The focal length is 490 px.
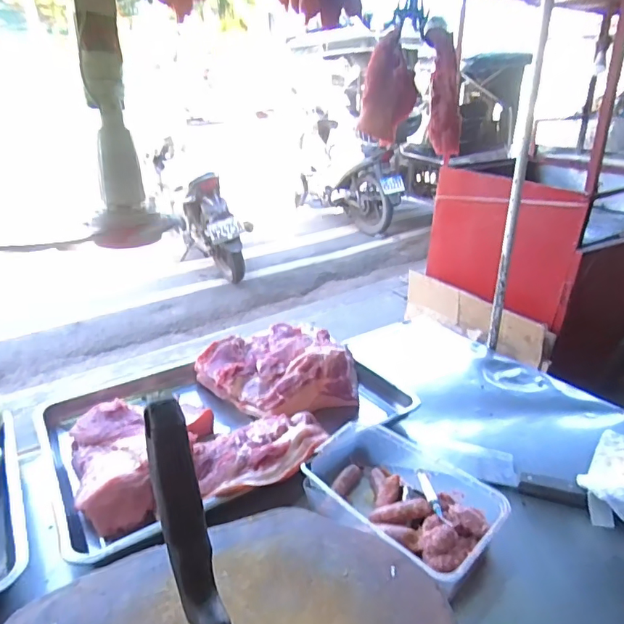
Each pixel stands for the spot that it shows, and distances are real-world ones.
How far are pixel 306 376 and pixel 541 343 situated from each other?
1059 mm

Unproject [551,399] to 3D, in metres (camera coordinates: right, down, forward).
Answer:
(0.472, 0.172, 0.959)

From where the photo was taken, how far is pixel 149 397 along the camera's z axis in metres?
0.95

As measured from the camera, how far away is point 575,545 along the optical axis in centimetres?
64.8

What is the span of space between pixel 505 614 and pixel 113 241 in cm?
62.7

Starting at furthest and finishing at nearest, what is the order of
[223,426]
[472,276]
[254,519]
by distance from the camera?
[472,276]
[223,426]
[254,519]

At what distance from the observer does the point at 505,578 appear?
1.954 feet

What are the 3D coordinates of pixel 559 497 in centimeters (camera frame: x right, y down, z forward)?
(35.2, 26.3, 69.3)

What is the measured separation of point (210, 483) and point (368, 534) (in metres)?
0.24

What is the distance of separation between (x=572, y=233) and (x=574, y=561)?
127.8 centimetres

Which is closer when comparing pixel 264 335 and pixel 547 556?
pixel 547 556

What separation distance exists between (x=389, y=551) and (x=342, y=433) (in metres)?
0.22

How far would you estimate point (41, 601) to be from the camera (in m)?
0.49

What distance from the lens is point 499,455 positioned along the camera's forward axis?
2.578ft

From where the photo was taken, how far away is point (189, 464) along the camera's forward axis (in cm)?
27.2

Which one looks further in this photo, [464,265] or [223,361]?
[464,265]

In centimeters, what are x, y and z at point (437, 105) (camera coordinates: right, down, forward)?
(19.0, -31.3, 73.9)

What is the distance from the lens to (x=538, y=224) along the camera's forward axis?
5.659ft

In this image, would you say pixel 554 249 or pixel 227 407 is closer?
pixel 227 407

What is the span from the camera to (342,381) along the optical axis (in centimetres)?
89.1

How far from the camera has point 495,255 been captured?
1868 mm

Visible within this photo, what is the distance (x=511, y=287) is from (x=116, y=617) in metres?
1.77

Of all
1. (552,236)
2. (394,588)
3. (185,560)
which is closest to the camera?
(185,560)
